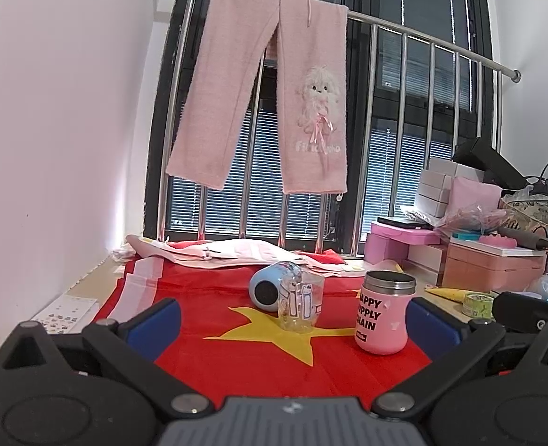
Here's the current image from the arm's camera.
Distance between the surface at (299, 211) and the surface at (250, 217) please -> 0.187 meters
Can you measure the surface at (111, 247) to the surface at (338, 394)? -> 0.815 meters
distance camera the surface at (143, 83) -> 1.104 meters
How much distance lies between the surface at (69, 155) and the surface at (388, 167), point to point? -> 1.066 meters
